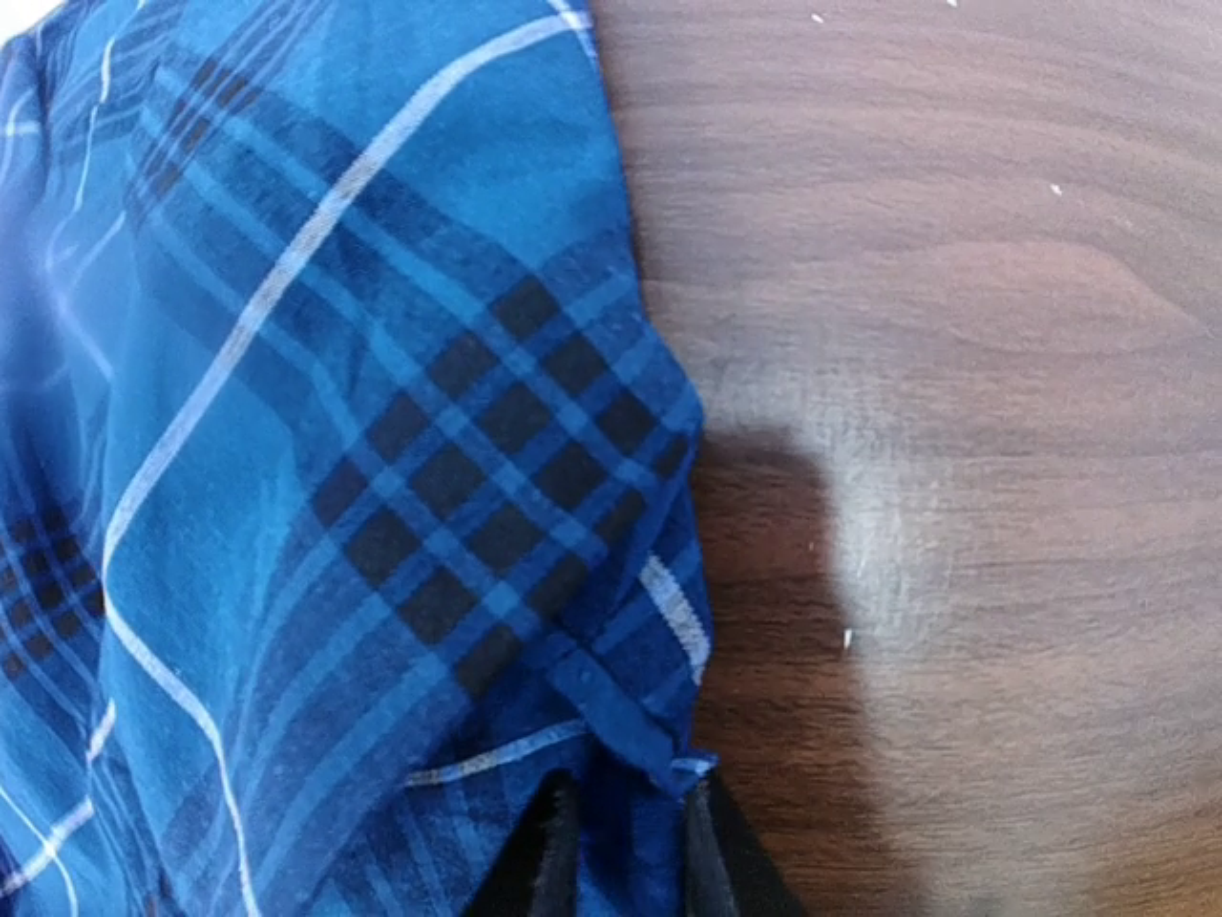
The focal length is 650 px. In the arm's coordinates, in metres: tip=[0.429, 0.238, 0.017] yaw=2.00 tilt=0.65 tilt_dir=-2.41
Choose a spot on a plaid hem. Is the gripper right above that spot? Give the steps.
Plaid hem: at (344, 383)
Where the gripper would land: (631, 801)
Offset right in the image ~ -0.038 m
Offset up in the image ~ 0.064 m
Image right, in the arm's axes = (cos(yaw), sin(yaw)) = (cos(2.00), sin(2.00)) = (-0.416, 0.909)
Image up, in the arm's axes = (-sin(yaw), cos(yaw)) = (-0.909, -0.416)
Move = offset right * image right + offset up * image up = -0.038 * (-0.416, 0.909) + 0.064 * (-0.909, -0.416) = (-0.042, -0.061) m
Target = tip + move = (0.429, 0.238) + (-0.042, -0.061) = (0.387, 0.177) m
Distance to move = sqrt((-0.042)**2 + (-0.061)**2) = 0.074 m
Lined up (within 0.02 m)? 0.074 >= 0.02, so no
